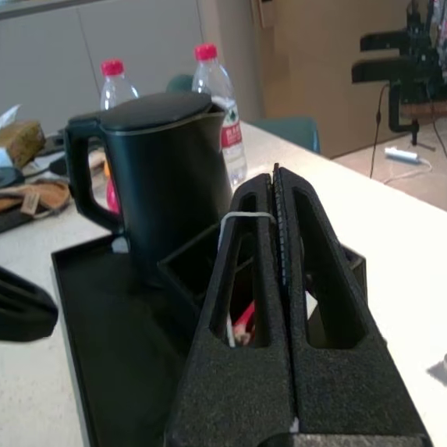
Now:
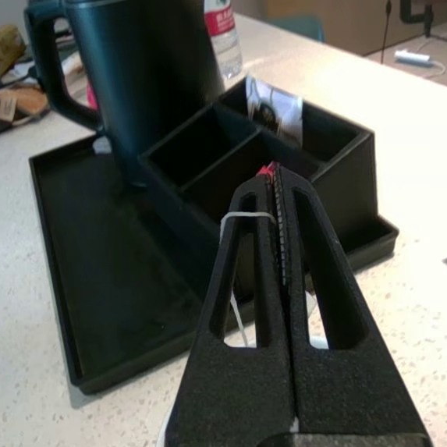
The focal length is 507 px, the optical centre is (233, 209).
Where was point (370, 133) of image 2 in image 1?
[363, 259]
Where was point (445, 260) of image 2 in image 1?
[428, 370]
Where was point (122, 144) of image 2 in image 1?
[141, 248]
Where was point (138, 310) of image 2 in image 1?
[154, 406]
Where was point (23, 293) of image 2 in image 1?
[46, 385]
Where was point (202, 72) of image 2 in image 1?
[215, 186]
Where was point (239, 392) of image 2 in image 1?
on the gripper
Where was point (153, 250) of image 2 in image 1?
[167, 348]
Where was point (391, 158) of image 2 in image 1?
[380, 271]
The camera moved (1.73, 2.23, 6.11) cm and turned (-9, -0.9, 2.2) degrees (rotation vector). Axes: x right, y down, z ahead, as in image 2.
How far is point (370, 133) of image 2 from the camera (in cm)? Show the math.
Same point in image 1: (363, 259)
Lens distortion: small
With the camera's turn undone = (363, 259) rotated by (9, 0.9, -2.2) degrees = (372, 174)
Parallax in y = 174 - 133 = 41 px
Pixels from centre = 174 - 209 = -35 px
Depth = (focal length · move down - pixels from centre · move ahead) / parallax = (507 · 2.23 - (-35) · 6.11) / 41 = (1130.61 - (-213.85)) / 41 = 1344.46 / 41 = 32.8 cm
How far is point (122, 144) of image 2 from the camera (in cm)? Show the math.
Same point in image 1: (141, 248)
Lens distortion: small
With the camera's turn undone = (141, 248) rotated by (9, 0.9, -2.2) degrees = (149, 172)
Parallax in y = 172 - 144 = 28 px
Pixels from centre = 172 - 209 = -37 px
Depth = (focal length · move down - pixels from centre · move ahead) / parallax = (507 · 2.23 - (-37) · 6.11) / 28 = (1130.61 - (-226.07)) / 28 = 1356.68 / 28 = 48.5 cm
